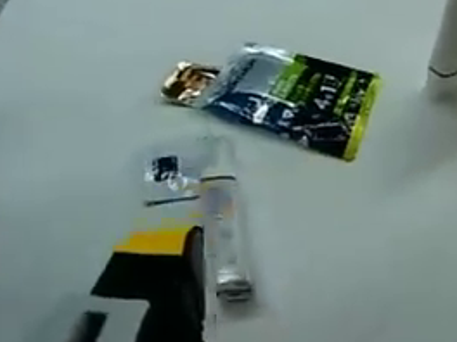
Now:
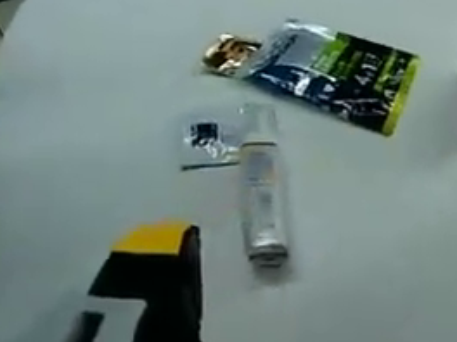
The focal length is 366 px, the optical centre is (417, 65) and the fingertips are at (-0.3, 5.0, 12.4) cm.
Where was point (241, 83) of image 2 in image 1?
[200, 113]
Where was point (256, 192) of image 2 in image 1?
[217, 227]
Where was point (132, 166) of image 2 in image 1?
[98, 203]
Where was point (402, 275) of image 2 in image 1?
[371, 302]
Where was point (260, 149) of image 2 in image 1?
[218, 184]
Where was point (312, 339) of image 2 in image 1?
out of view
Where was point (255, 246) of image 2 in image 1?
[218, 282]
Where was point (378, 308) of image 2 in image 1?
[349, 336]
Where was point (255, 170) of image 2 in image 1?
[214, 205]
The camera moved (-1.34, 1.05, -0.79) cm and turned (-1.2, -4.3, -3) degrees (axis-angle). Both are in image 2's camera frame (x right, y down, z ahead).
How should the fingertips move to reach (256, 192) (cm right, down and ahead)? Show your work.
Same point in image 1: (217, 227)
Lens distortion: too large to triangulate
Estimated depth ≈ 20.7 cm
Right of the camera ≈ -10.3 cm
Down from the camera ≈ 8.1 cm
Offset = (right, down, depth) - fingertips = (-10.3, 8.1, 20.7) - (-0.3, 5.0, 12.4) = (-10.0, 3.1, 8.3) cm
Would the fingertips close on that exact spot? no
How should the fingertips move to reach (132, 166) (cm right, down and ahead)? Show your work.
Same point in image 1: (98, 203)
Lens distortion: too large to triangulate
Estimated depth ≈ 21.4 cm
Right of the camera ≈ -22.3 cm
Down from the camera ≈ 8.0 cm
Offset = (right, down, depth) - fingertips = (-22.3, 8.0, 21.4) - (-0.3, 5.0, 12.4) = (-22.0, 3.0, 9.0) cm
Would the fingertips close on that exact spot? no
